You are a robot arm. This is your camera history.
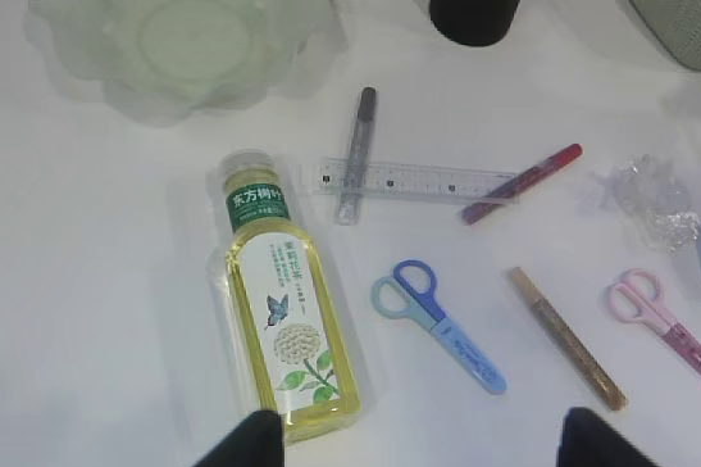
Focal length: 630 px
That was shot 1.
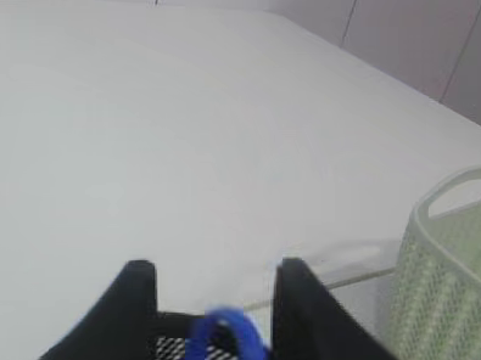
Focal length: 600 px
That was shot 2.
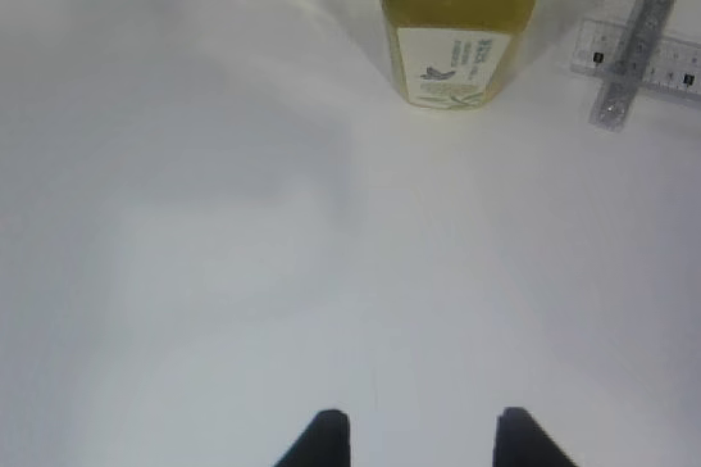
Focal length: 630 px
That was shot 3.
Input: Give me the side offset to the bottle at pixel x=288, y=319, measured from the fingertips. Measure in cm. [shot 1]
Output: 7.9 cm to the left
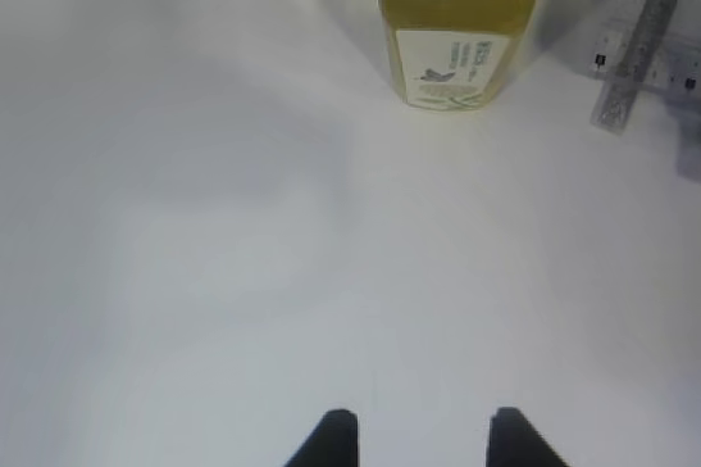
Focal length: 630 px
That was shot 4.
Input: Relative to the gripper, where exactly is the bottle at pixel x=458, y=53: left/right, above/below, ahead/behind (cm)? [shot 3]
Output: 1.6 cm to the right, 6.9 cm up, 17.7 cm forward
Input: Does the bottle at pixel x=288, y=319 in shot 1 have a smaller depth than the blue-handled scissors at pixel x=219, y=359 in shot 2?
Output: no
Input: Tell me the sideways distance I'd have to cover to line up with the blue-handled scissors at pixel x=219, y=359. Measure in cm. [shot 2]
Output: 0.2 cm to the right
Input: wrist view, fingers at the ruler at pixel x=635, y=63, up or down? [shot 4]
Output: up
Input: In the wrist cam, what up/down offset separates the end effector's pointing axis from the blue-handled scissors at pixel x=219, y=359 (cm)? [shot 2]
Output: 5.5 cm down
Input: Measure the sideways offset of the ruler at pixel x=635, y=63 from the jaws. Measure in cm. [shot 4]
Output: 12.1 cm to the right
